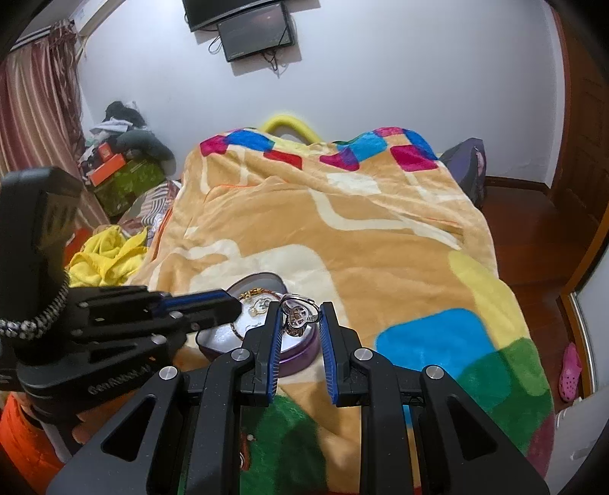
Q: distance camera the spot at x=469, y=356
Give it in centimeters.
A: 13.9 cm.
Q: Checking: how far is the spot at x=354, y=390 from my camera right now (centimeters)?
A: 6.5 cm.
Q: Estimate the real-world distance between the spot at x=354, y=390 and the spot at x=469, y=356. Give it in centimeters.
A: 14.8 cm.
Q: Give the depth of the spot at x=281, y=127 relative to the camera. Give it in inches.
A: 49.9 in.
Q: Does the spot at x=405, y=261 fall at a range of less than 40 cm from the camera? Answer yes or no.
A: Yes.
